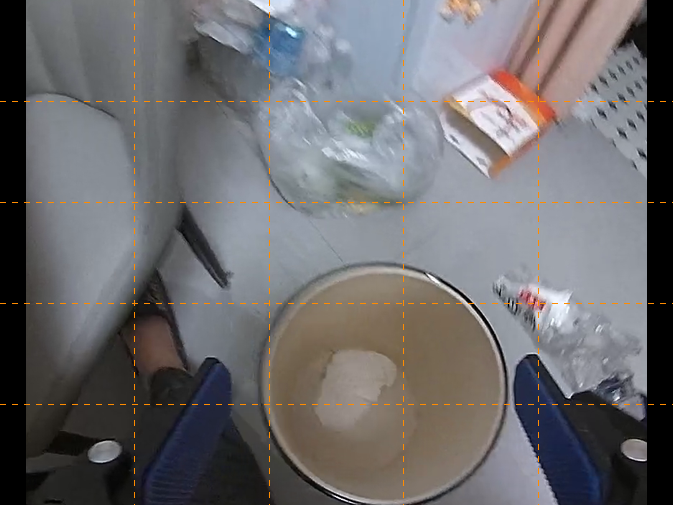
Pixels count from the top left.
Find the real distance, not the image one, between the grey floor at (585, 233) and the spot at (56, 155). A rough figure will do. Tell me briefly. 45 inches
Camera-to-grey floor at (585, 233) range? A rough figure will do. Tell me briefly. 40 inches or so.
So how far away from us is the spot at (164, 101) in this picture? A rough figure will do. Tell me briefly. Estimated at 13 inches.
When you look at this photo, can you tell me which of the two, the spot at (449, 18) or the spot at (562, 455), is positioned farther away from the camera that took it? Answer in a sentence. The more distant is the spot at (449, 18).
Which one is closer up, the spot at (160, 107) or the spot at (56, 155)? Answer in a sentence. The spot at (160, 107) is the nearer one.
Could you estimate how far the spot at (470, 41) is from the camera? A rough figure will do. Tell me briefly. Depth: 35 inches.
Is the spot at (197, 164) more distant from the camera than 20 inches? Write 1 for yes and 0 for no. 1
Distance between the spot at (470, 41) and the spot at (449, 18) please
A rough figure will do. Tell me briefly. About 6 inches apart.
